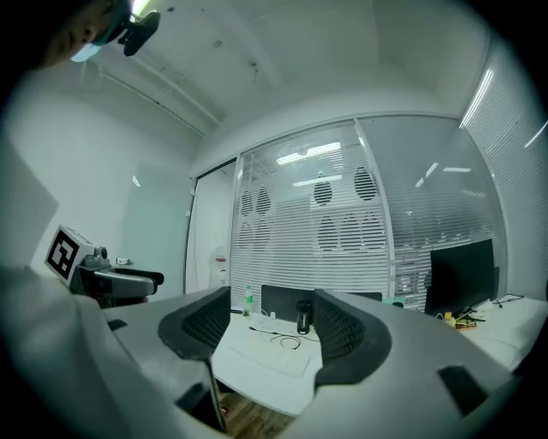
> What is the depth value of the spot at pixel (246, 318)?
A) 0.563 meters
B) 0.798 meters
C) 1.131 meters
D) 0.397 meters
B
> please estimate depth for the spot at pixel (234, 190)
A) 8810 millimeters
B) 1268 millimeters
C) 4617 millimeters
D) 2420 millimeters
B
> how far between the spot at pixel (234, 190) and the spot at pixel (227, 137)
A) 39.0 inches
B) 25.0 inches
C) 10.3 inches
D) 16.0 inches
A
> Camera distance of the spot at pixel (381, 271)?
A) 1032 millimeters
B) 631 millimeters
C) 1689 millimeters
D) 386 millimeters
B
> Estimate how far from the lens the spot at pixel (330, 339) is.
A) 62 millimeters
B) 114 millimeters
A
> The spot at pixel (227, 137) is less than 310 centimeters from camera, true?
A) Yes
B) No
A
